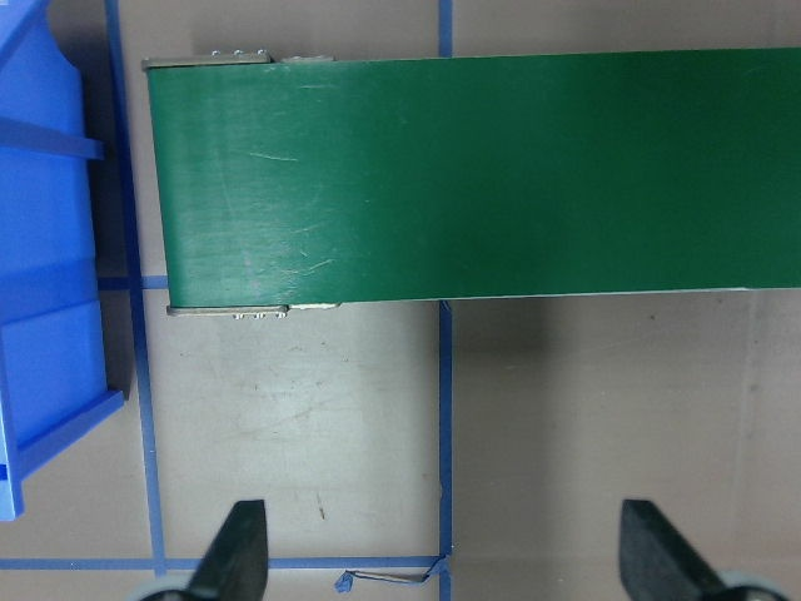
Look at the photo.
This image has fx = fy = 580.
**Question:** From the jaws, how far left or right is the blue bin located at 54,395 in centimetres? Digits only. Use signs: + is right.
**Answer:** -24.6

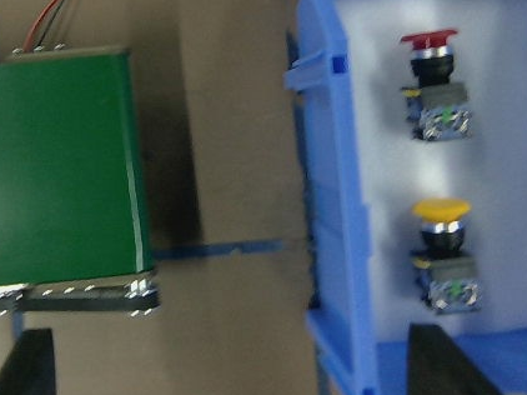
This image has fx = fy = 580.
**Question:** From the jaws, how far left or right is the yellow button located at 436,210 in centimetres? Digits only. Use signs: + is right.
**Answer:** 16.3

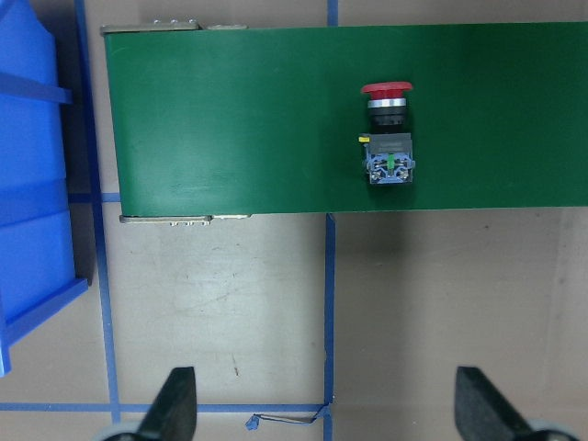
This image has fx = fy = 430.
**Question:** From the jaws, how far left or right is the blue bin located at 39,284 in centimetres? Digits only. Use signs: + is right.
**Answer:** -24.5

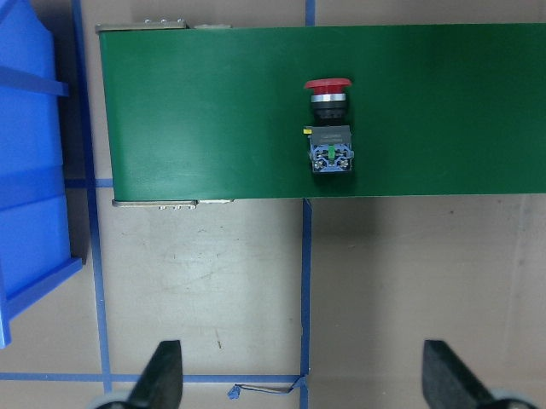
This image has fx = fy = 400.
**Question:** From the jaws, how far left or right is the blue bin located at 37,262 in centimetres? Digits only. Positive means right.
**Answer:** -24.4

